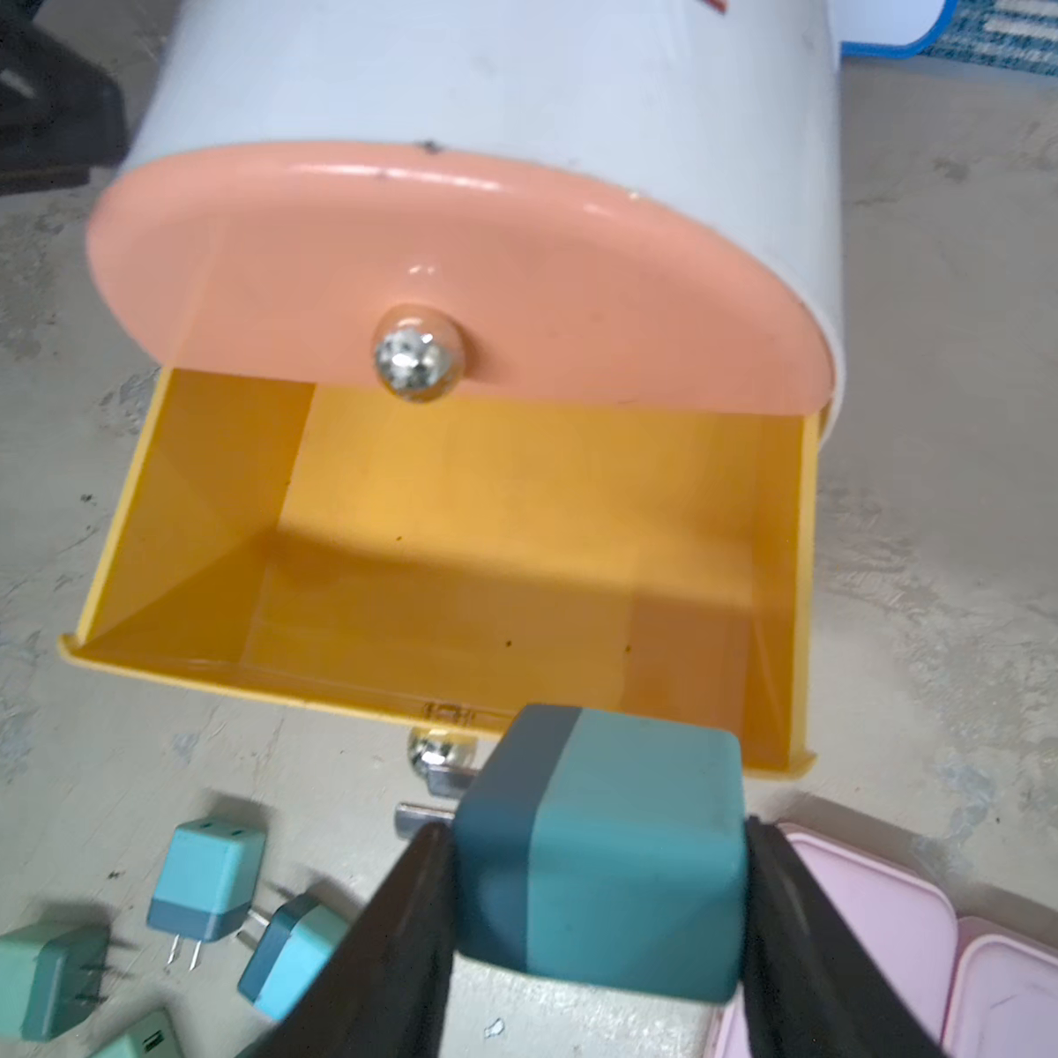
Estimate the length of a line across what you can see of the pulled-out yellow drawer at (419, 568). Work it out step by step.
Actual size ≈ 21.8 cm
Opposite edges: (105, 546), (809, 596)
Size in the image = √((809 - 105)² + (596 - 546)²) = 706 px
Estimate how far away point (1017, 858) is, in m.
0.298
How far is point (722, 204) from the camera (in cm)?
12.2
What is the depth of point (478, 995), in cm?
30.5
